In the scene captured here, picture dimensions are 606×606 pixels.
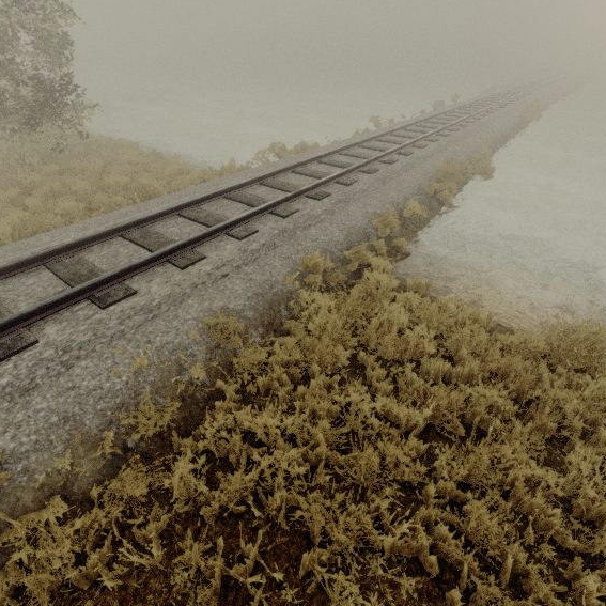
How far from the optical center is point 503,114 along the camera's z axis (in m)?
20.8

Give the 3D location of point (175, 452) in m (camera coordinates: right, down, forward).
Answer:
(-1.48, 1.73, 4.00)

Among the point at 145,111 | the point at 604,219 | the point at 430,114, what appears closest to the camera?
the point at 604,219

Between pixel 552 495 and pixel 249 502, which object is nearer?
pixel 249 502

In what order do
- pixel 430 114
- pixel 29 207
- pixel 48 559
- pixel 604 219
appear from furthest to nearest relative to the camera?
pixel 430 114 → pixel 604 219 → pixel 29 207 → pixel 48 559

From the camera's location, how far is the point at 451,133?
15.5 meters

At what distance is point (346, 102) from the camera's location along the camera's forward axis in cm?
3287

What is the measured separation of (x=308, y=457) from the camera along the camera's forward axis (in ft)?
12.6

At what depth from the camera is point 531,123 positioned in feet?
73.3

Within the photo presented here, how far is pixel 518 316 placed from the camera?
6274mm

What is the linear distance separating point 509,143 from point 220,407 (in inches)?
794

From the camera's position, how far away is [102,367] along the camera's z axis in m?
4.28

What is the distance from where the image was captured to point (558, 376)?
4.78 meters

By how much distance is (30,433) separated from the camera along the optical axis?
140 inches

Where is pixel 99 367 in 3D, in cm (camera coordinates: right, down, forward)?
(-257, 80, 428)

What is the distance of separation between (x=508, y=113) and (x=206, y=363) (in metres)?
25.3

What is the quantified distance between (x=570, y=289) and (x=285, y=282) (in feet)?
19.2

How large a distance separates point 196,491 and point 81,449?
1242mm

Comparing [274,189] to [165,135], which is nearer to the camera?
[274,189]

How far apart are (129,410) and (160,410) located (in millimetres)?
343

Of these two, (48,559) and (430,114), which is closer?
(48,559)

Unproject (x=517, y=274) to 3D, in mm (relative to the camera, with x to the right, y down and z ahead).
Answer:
(4633, -641, 7531)
